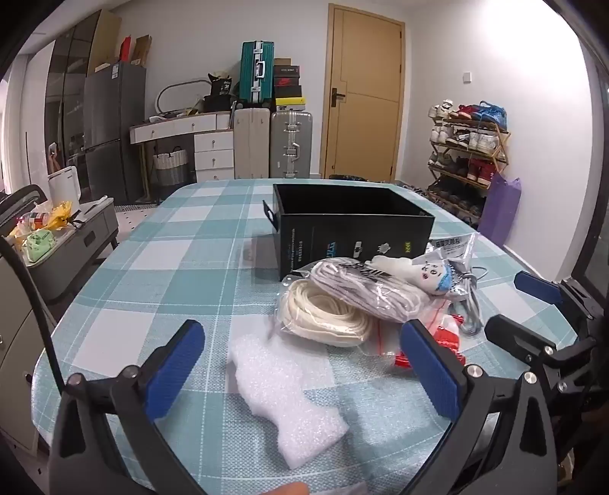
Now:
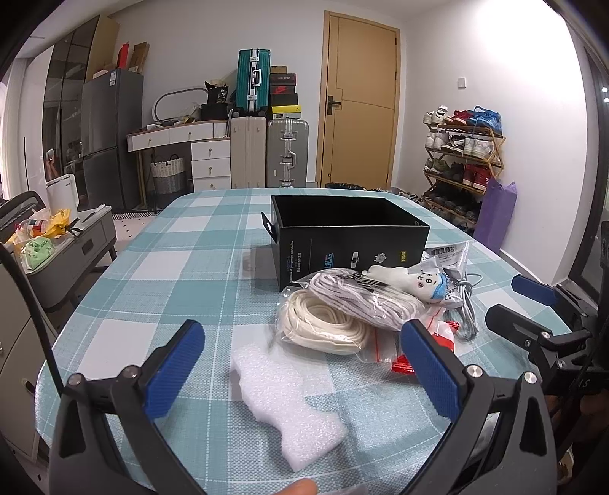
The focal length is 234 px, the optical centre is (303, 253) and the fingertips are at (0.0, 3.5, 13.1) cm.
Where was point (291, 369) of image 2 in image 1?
[290, 361]
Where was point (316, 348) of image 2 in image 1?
[317, 339]
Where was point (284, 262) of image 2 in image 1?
[285, 250]
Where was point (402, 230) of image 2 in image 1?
[406, 220]
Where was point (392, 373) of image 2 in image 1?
[395, 367]
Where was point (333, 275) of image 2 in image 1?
[336, 264]
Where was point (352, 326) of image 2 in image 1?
[354, 317]
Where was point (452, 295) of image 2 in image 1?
[457, 287]
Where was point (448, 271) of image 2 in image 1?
[454, 263]
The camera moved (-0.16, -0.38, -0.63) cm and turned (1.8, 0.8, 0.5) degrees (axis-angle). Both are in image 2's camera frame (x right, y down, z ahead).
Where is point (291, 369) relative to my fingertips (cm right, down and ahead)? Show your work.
Match in image 1: (290, 361)
Lens distortion: small
With the camera's turn undone = (290, 361) rotated by (-1.8, -0.8, -0.5) degrees = (287, 370)
Disparity in x = 287 − 291 = -4 px, too small to triangulate
Estimated depth ≈ 13.8 cm
Right of the camera ≈ -0.8 cm
Down from the camera ≈ 7.5 cm
Offset = (right, down, depth) − fingertips = (-0.8, 7.5, 13.8) − (0.0, 3.5, 13.1) = (-0.8, 4.0, 0.7) cm
Between the fingers? no
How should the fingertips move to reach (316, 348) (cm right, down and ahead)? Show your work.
Match in image 1: (317, 339)
Lens distortion: small
With the camera's turn undone = (317, 339) rotated by (-1.8, -0.8, -0.5) degrees = (315, 347)
Disparity in x = 315 − 316 = -1 px, too small to triangulate
Estimated depth ≈ 16.7 cm
Right of the camera ≈ 1.0 cm
Down from the camera ≈ 7.2 cm
Offset = (right, down, depth) − fingertips = (1.0, 7.2, 16.7) − (0.0, 3.5, 13.1) = (1.0, 3.7, 3.6) cm
Between the fingers? no
